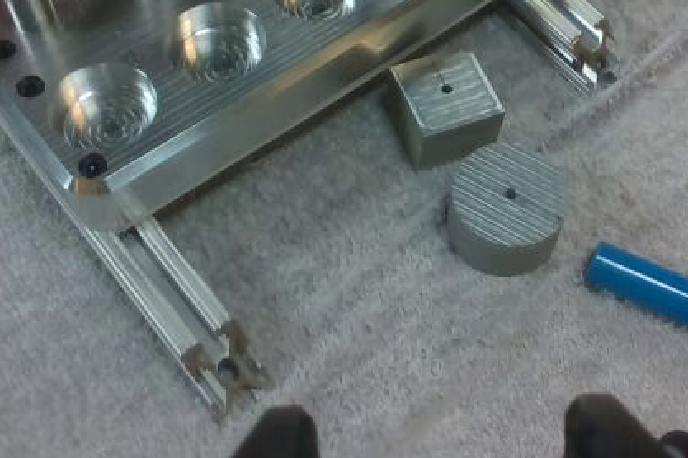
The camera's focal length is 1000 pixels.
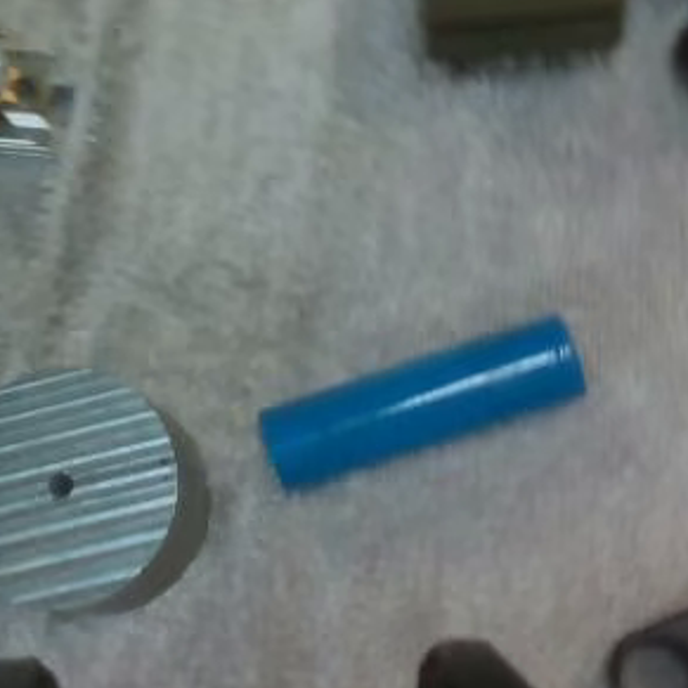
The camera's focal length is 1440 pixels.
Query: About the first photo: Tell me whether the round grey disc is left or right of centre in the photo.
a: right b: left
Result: a
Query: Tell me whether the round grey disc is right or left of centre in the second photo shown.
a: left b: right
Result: a
